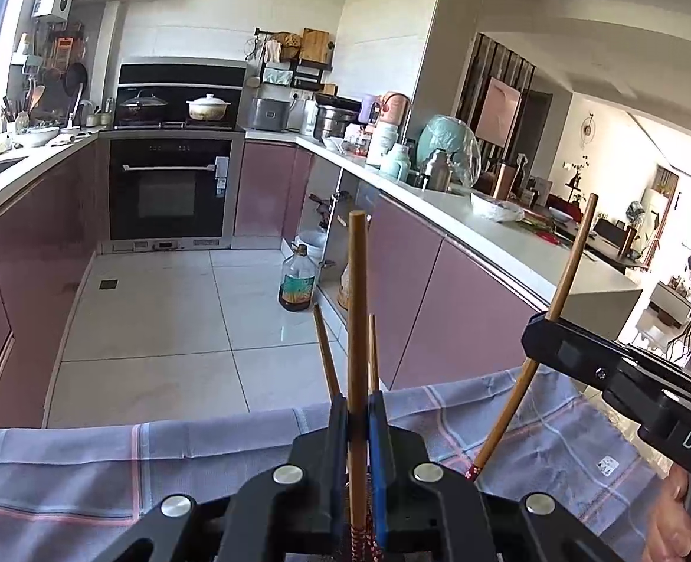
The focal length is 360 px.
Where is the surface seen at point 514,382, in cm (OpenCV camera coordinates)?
(25.2, 14.8, 48.6)

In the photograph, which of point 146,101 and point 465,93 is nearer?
point 146,101

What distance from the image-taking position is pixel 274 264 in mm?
2285

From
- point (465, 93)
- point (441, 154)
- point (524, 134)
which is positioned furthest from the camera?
point (524, 134)

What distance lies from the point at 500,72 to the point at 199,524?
406.6cm

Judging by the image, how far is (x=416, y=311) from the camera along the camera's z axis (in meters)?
1.150

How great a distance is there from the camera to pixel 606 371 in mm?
120

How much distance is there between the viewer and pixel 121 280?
177.0cm

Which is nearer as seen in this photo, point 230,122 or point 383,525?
point 383,525

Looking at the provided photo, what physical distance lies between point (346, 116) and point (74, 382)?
6.105 ft

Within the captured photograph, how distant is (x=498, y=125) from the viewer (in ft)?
10.858

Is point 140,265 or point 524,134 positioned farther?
point 524,134

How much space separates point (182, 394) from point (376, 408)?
1.334 meters

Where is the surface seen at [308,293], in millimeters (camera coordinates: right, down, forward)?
(-189, 60, 1848)

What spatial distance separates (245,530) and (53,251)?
1.572 m

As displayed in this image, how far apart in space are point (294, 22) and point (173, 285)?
2.046 metres

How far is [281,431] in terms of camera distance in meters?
0.335

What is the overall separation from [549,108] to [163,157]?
13.836 feet

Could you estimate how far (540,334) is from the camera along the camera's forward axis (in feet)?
0.480

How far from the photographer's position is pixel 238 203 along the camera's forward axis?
87.10 inches

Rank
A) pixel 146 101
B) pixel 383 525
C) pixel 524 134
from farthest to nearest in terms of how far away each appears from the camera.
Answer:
1. pixel 524 134
2. pixel 146 101
3. pixel 383 525

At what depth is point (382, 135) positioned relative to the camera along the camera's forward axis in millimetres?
1667

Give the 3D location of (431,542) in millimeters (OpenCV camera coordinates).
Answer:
(18, 55, 61)
